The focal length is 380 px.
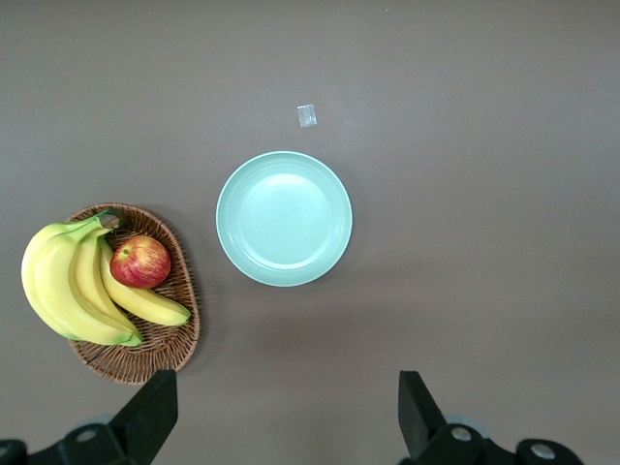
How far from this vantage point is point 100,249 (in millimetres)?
523

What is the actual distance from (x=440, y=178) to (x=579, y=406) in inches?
17.25

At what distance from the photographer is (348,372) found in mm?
601

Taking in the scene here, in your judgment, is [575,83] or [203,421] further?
[203,421]

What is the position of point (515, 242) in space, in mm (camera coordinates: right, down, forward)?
(311, 9, 572)

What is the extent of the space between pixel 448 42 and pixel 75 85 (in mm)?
549

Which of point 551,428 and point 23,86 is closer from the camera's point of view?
point 23,86

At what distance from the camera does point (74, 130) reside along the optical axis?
557mm

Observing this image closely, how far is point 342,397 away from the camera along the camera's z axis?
607mm

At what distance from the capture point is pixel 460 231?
0.570 metres

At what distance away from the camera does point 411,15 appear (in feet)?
1.744

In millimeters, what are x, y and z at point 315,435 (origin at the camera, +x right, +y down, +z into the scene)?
(4, 328, 616)

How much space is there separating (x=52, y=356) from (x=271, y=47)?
1.951 feet

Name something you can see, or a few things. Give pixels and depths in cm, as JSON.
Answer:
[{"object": "brown wicker basket", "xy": [179, 334], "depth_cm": 57.8}, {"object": "pale mint-green plate", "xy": [285, 217], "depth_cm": 56.5}, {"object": "small pale scrap", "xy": [306, 115], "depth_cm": 55.1}]

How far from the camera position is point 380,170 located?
1.838ft

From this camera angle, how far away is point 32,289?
479 millimetres

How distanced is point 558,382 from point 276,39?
689 mm

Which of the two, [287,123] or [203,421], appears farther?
[203,421]
